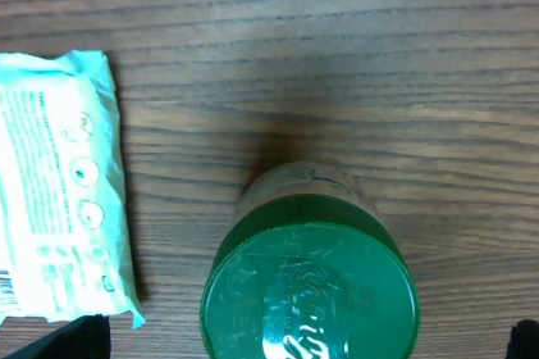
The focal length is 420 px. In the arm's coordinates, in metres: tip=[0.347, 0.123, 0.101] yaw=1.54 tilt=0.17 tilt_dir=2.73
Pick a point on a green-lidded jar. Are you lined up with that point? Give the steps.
Green-lidded jar: at (310, 309)
Where the gripper would land: (306, 301)
Error right in the picture ~ 0.001 m
Error up in the picture ~ -0.003 m
Picture right, in the arm's axes = (cos(yaw), sin(yaw)) = (cos(1.54), sin(1.54)) = (0.031, 1.000)
Picture up, in the arm's axes = (-sin(yaw), cos(yaw)) = (-1.000, 0.031)
Move = error right * picture right + error up * picture up = 0.001 * (0.031, 1.000) + (-0.003) * (-1.000, 0.031) = (0.003, 0.001) m
New position = tip + move = (0.347, 0.123) + (0.003, 0.001) = (0.350, 0.124) m
Distance to move = sqrt(0.003**2 + 0.001**2) = 0.003 m
Lined up (within 0.02 m)? 0.003 < 0.02, so yes
